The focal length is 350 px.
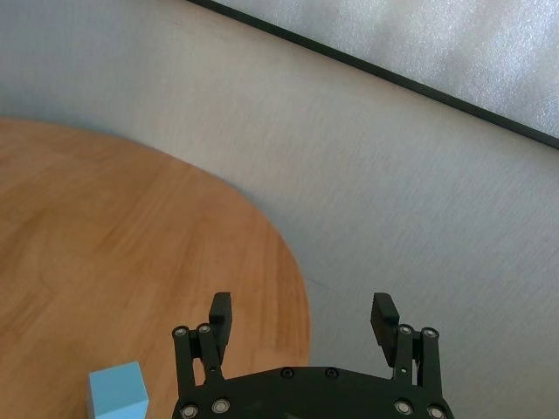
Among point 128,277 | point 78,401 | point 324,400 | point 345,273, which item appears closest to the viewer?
point 324,400

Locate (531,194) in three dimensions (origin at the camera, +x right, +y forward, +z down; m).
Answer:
(0.351, 0.475, -0.024)

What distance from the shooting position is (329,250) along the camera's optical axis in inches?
23.34

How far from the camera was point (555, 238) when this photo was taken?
1.610 ft

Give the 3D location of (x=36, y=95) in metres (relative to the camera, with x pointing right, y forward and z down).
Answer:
(-0.444, 0.623, -0.212)

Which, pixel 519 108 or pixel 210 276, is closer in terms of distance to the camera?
pixel 210 276

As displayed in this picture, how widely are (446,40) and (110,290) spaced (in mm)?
465

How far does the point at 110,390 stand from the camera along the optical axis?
21.1cm

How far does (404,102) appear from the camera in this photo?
47.1 centimetres

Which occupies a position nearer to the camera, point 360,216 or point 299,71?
point 299,71

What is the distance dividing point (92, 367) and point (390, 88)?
45.9 cm

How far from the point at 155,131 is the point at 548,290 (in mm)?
681

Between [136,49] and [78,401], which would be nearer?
[78,401]

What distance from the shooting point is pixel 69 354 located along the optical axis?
0.251 metres

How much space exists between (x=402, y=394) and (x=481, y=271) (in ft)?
1.721

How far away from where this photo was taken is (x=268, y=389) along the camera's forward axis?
10.3 centimetres

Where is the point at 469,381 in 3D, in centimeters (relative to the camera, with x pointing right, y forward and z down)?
(35.1, 63.1, 31.5)

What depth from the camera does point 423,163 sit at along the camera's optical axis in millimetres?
497

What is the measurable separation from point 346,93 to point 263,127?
5.32 inches

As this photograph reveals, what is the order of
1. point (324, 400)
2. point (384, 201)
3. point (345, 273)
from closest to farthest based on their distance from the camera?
1. point (324, 400)
2. point (384, 201)
3. point (345, 273)

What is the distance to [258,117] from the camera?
533 mm

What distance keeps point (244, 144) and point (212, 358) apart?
46.3 centimetres

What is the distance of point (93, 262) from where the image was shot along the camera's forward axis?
1.097ft
